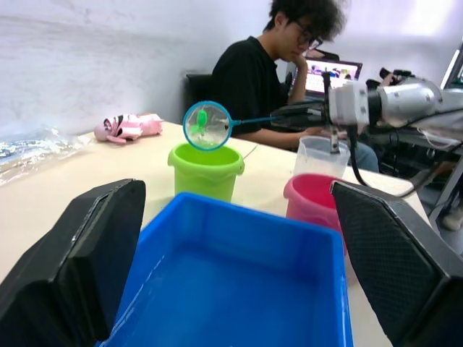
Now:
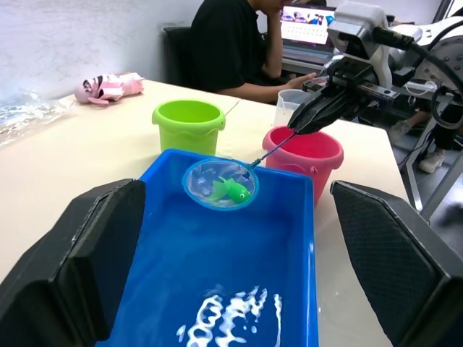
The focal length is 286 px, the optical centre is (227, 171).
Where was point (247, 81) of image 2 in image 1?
[263, 127]
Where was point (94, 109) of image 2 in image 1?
[111, 147]
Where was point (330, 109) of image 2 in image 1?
moved
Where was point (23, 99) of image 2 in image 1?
[43, 134]
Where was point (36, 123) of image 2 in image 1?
[52, 158]
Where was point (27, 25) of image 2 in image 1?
[58, 66]
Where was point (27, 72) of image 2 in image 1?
[52, 109]
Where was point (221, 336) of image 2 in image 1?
out of view
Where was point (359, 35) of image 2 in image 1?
moved
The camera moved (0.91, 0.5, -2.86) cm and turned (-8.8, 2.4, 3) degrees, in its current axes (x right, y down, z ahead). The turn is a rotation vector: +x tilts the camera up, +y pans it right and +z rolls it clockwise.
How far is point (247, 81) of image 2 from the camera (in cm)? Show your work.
Match in image 1: (263, 127)
Lens distortion: small
Without the rotation = (263, 127) rotated by (8.8, -2.4, -3) degrees = (248, 79)
Disparity in y = 79 - 81 = -2 px, too small to triangulate
Estimated depth ≈ 114.4 cm
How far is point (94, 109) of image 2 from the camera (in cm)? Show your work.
Match in image 1: (111, 147)
Lens distortion: small
Without the rotation = (111, 147) rotated by (8.8, -2.4, -3) degrees = (91, 108)
Disparity in x = 91 - 94 = -3 px, too small to triangulate
Estimated depth ≈ 66.6 cm
